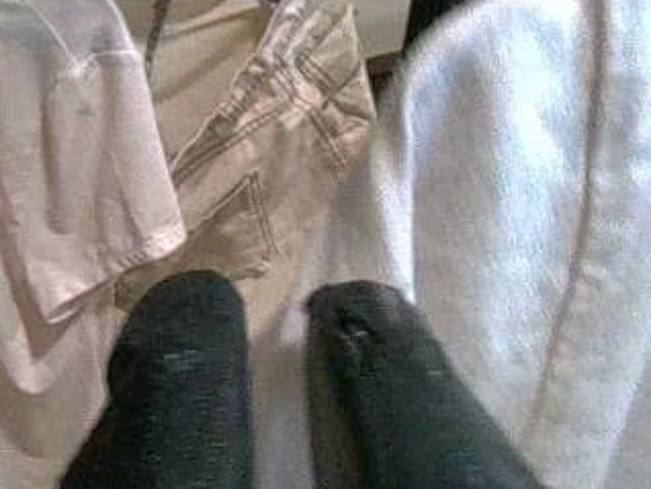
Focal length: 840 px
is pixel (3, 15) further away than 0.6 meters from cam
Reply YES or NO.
NO

